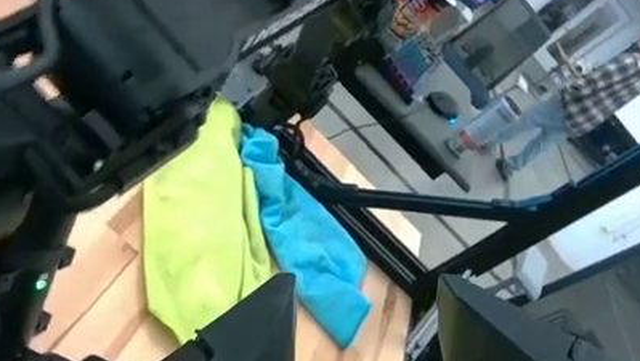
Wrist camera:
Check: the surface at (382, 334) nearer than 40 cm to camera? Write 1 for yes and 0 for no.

0

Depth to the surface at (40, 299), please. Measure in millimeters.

Approx. 257 mm.

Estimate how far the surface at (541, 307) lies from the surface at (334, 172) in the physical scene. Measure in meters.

Approx. 1.23 m.

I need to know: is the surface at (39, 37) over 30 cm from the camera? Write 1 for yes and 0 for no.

0

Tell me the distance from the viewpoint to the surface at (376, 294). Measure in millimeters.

Approx. 748 mm.

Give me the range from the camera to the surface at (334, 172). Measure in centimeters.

Approx. 85 cm.

